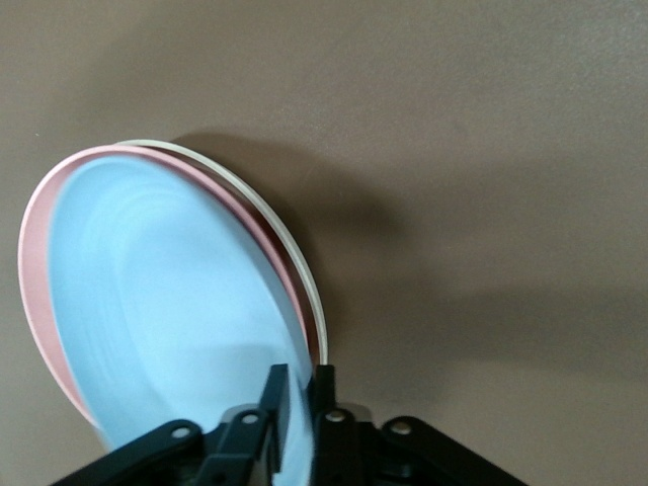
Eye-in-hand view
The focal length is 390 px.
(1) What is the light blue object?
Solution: It is a round, shallow plate or dish.
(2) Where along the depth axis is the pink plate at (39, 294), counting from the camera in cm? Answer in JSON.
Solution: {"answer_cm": 22.6}
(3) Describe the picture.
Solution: A black robot gripper holds a light blue plate together with a pink one and a whitish one behind it, above a plain brownish-grey surface.
